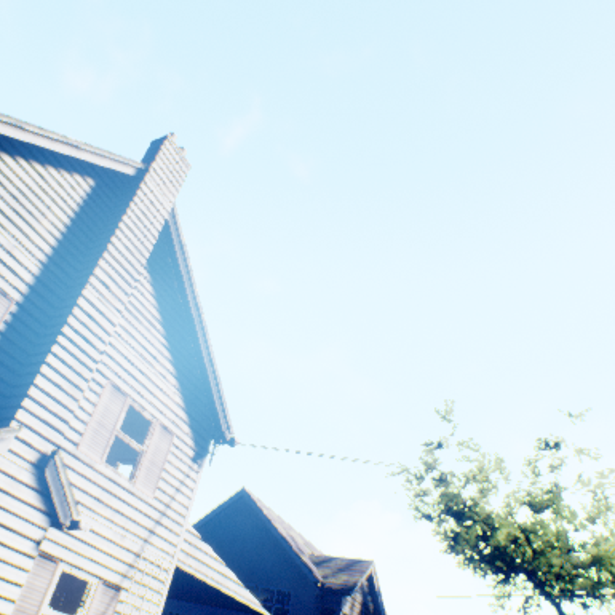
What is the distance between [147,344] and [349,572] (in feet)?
63.8

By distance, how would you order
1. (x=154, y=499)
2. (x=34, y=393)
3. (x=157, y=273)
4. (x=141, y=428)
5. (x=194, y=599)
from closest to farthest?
(x=34, y=393)
(x=154, y=499)
(x=157, y=273)
(x=141, y=428)
(x=194, y=599)

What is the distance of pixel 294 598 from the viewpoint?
79.4 ft

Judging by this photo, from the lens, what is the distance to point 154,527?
1069 centimetres

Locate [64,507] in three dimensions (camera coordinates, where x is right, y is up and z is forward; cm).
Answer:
(-414, -341, 797)

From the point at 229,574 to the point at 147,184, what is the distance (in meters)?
10.1

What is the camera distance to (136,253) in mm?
10876

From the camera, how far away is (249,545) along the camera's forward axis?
2690 centimetres

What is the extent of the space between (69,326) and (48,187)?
2986 mm

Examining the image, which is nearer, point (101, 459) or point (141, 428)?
point (101, 459)

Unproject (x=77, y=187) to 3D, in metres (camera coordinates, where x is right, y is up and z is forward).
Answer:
(-4.92, 2.53, 10.42)

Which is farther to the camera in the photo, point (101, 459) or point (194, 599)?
point (194, 599)

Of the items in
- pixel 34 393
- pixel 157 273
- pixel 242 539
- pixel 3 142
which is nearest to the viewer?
pixel 34 393

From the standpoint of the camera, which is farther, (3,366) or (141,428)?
(141,428)

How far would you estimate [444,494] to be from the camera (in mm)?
34676

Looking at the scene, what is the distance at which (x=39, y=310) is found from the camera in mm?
8994

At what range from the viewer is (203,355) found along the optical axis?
41.9 feet

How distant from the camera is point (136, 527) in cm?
1023

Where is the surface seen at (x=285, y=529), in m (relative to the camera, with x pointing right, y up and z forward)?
(-1.42, -12.81, 28.71)

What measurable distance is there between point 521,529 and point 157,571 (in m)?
23.9

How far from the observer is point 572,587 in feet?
112

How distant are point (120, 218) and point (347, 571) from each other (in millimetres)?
22058

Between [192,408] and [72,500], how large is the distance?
475 centimetres
